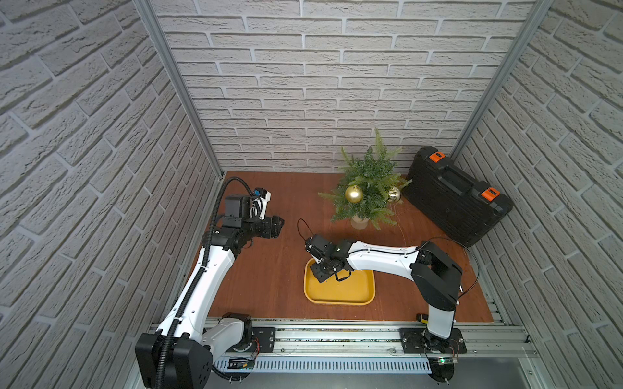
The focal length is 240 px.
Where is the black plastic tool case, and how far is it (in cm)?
(464, 208), 86.3 cm
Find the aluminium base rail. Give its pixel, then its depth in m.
(266, 340), 0.750 m
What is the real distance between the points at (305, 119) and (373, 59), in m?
0.355
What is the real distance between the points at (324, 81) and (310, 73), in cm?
6.3
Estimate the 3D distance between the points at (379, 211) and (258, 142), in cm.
67.0
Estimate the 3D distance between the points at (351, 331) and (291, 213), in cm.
52.5
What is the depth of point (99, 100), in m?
0.574
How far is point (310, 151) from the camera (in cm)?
116.8
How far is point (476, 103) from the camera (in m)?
0.970
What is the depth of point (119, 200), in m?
0.640
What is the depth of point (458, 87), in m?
0.921
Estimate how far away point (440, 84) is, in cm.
91.5
